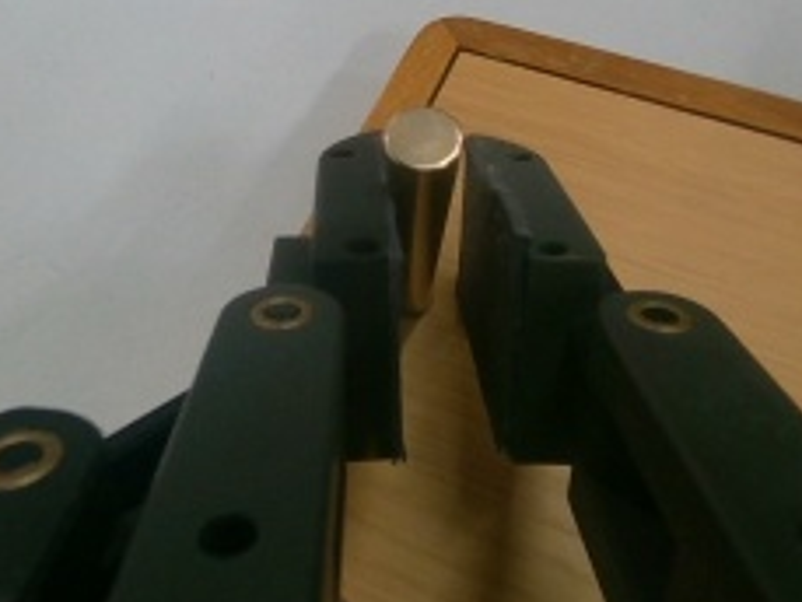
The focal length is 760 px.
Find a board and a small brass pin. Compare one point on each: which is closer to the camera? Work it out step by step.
Board: at (754, 236), depth ≈ 11.7 cm
Small brass pin: at (422, 197), depth ≈ 9.4 cm
Depths: 9.4 < 11.7
Closer: small brass pin
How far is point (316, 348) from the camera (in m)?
0.067
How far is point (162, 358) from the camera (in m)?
0.122
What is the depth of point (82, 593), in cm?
5.4
